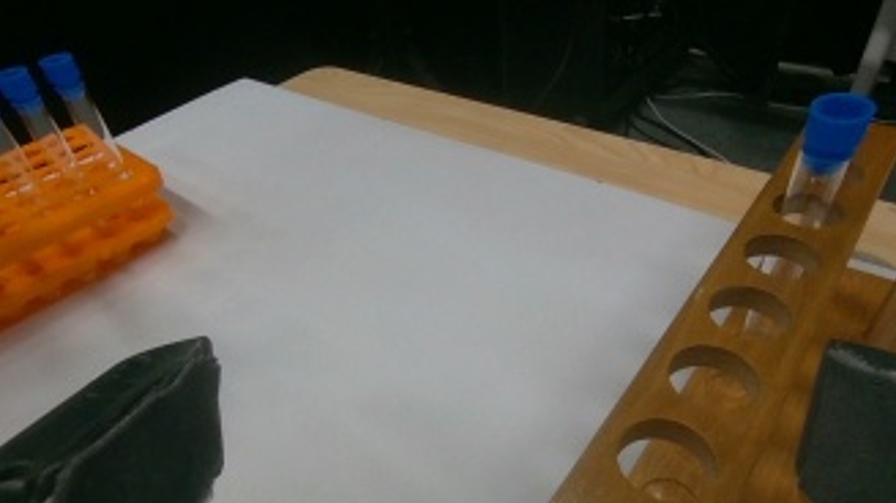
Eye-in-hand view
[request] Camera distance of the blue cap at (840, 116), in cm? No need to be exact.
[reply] about 18 centimetres
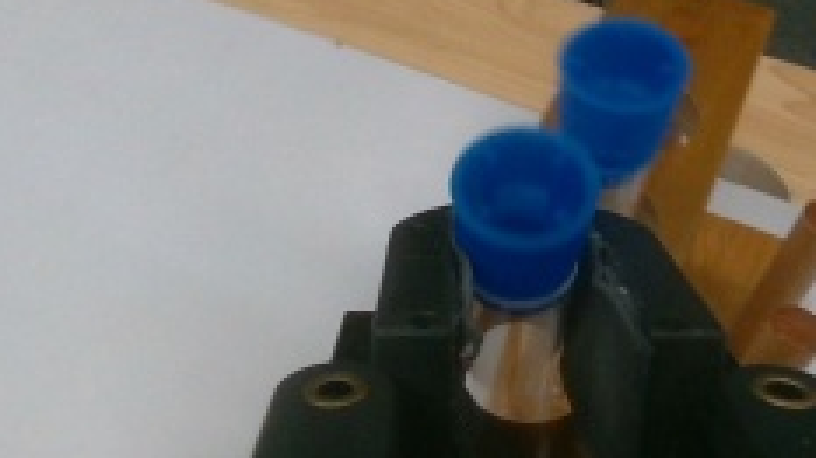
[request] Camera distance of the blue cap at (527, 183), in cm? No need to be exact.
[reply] about 8 centimetres
